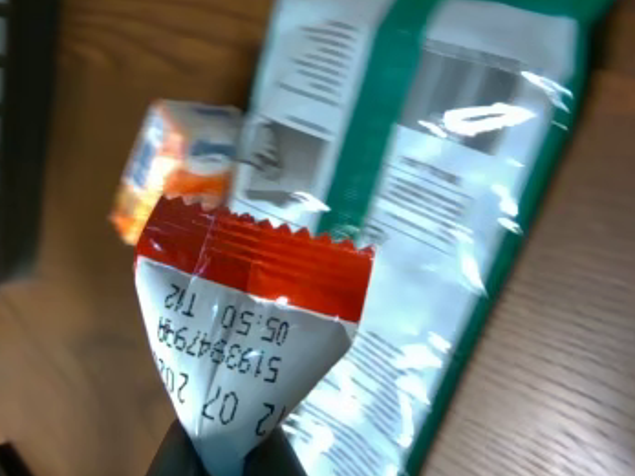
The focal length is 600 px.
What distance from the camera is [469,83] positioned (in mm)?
210

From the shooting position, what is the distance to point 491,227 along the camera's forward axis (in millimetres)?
213

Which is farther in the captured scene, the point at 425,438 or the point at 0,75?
the point at 0,75

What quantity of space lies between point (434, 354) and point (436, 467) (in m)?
0.05

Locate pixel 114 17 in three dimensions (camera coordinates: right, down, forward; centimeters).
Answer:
(-13.7, -15.0, 38.7)

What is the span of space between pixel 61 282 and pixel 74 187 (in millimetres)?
83

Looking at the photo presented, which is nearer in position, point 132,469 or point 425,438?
point 425,438

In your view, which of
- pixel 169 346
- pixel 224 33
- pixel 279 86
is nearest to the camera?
pixel 169 346

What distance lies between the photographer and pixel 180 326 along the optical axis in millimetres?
78

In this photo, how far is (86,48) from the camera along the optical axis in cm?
41.4

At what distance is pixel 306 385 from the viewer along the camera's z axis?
0.08m

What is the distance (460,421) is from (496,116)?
11.3cm

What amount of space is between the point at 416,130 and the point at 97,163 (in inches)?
10.66

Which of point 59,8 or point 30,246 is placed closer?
point 59,8

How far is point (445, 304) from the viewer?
0.736ft

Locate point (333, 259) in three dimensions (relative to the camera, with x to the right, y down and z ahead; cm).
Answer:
(0.2, 0.3, 8.0)

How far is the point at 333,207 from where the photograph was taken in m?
0.24

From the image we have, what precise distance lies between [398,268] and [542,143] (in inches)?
2.61

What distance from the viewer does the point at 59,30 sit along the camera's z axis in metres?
0.44

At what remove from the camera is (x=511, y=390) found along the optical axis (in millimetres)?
222

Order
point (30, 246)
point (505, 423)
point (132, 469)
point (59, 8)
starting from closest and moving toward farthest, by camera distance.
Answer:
point (505, 423) < point (132, 469) < point (59, 8) < point (30, 246)

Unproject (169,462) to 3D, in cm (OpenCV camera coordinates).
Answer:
(-1.9, 2.9, 7.3)
